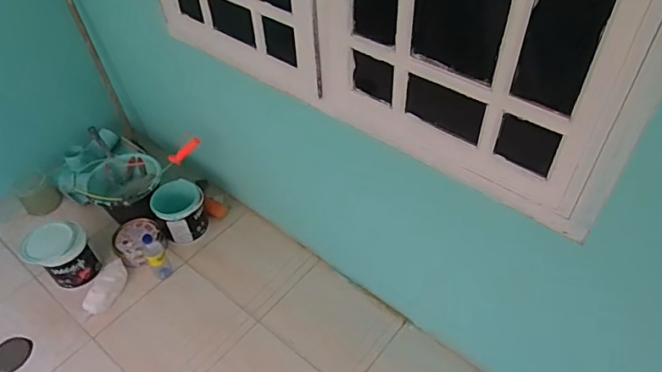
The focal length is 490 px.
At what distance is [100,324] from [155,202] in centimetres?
46.6

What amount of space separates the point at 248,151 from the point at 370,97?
884mm

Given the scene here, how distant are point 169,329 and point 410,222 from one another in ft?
2.97

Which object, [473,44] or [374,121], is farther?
[374,121]

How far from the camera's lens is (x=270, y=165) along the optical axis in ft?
6.18

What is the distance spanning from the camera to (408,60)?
1008mm

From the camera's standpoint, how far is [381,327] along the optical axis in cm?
163.6

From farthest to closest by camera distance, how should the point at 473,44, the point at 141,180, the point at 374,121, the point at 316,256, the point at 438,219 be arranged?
the point at 141,180 → the point at 316,256 → the point at 438,219 → the point at 374,121 → the point at 473,44

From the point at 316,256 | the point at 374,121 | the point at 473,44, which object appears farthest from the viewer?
the point at 316,256

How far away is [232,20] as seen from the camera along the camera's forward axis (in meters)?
1.36

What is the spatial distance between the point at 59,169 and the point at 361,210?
1401mm

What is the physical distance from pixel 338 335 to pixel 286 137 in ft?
2.38

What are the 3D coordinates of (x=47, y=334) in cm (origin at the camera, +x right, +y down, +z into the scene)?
(-97.3, 51.0, 168.6)

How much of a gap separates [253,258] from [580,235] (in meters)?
1.22

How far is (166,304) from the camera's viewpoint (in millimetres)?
1736

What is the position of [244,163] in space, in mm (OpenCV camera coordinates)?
(-346, -88, 1964)

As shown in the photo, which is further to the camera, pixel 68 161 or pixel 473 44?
pixel 68 161

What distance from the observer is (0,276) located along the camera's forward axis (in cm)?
181.4

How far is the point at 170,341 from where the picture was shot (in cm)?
164.1

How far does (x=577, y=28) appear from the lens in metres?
0.75

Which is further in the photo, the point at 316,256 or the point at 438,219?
the point at 316,256

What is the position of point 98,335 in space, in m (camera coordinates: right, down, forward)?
(-0.792, 0.512, 1.671)

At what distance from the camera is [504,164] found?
99.0cm
